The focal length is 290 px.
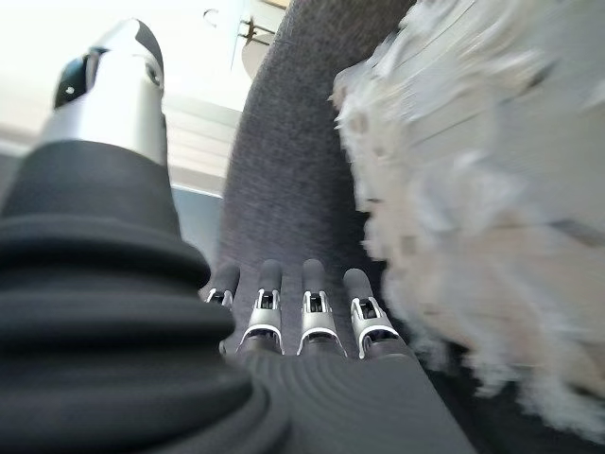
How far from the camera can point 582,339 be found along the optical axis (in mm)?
203

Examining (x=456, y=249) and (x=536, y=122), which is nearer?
(x=536, y=122)

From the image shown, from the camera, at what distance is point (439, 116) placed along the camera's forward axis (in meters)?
0.249

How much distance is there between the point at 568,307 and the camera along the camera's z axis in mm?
204

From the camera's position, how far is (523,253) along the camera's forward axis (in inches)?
8.63

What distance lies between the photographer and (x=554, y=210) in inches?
7.66

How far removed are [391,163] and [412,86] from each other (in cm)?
7.6

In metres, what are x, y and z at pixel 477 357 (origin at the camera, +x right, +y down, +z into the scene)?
(0.199, 0.151, 0.300)

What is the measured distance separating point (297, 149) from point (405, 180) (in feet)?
1.089

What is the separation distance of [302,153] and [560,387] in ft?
1.590

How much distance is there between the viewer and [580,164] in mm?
178

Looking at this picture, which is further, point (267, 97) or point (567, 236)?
point (267, 97)

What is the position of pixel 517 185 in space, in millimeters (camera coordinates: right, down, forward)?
(166, -16, 209)

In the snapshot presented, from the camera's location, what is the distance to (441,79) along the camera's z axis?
0.243m

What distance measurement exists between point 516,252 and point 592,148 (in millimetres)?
84

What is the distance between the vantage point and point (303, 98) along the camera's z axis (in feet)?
1.869

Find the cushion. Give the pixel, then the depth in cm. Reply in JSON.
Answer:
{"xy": [481, 198], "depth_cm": 23.1}
